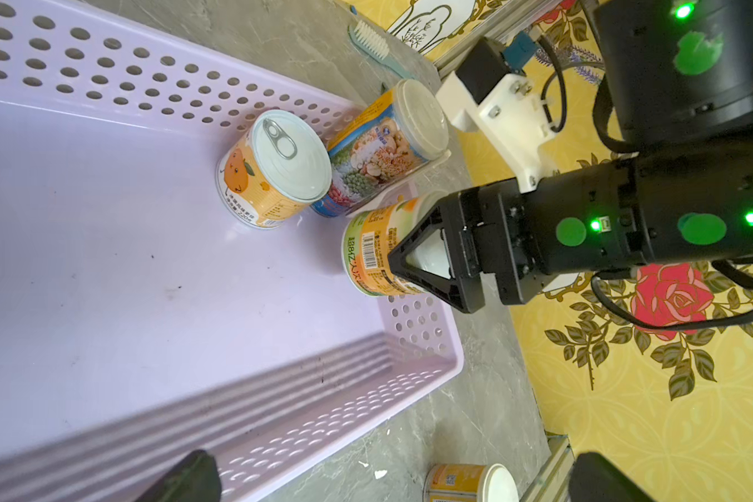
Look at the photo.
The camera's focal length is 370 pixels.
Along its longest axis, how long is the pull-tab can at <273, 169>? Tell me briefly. End to end, the pull-tab can at <273, 169> spans about 9.5cm.
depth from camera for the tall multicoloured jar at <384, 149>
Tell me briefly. The tall multicoloured jar at <384, 149> appears at a camera distance of 31.8cm.
